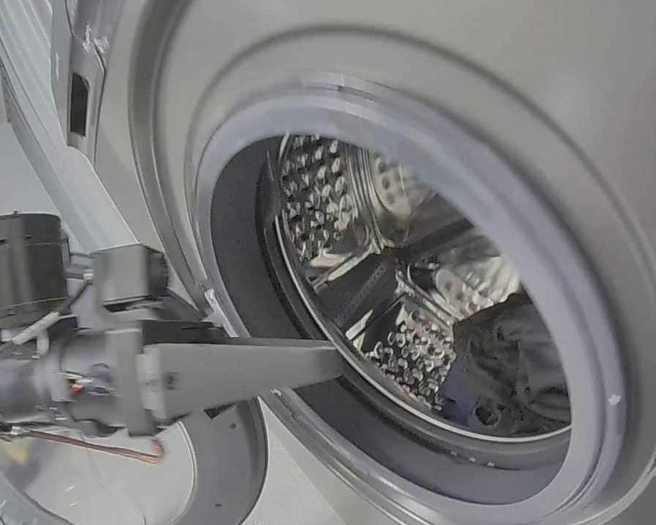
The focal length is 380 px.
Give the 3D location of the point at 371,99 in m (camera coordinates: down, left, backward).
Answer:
(-0.059, -0.015, -0.137)

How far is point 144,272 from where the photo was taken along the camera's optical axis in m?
0.202

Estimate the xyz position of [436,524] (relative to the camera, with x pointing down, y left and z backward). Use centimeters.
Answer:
(24.3, -10.2, -29.3)

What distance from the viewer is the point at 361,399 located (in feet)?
1.278

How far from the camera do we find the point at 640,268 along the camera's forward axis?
0.095 metres

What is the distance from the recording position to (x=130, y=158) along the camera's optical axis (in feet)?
1.054

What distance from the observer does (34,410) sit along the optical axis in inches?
6.83

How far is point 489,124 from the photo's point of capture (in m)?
0.113

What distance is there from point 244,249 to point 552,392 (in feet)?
0.961

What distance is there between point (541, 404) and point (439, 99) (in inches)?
11.26

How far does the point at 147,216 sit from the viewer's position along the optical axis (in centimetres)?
37.4

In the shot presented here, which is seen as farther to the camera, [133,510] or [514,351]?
[133,510]

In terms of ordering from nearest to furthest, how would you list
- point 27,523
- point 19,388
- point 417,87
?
point 417,87, point 19,388, point 27,523

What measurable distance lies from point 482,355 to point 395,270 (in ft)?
0.834

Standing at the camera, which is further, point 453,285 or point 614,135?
point 453,285

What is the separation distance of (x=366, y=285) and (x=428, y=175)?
41.6 centimetres

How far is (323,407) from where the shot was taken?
0.368 m

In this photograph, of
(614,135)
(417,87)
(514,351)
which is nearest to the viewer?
(614,135)

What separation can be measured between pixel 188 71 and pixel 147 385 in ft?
0.558

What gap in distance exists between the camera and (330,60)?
14.3cm

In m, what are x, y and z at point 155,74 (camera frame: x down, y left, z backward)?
(-0.123, 0.109, -0.233)

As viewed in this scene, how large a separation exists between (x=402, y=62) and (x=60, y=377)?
0.209m
